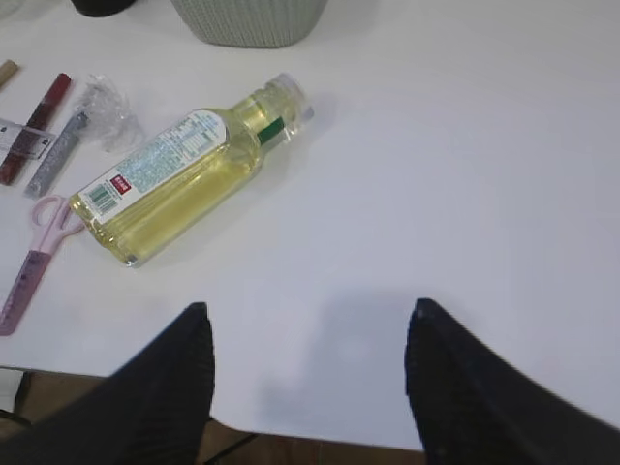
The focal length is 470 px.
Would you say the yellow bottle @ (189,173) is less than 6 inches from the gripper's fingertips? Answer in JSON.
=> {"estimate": false}
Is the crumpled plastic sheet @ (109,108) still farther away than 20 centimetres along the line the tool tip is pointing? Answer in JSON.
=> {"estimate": true}
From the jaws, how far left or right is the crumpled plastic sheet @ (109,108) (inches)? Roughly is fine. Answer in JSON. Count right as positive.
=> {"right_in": -7}
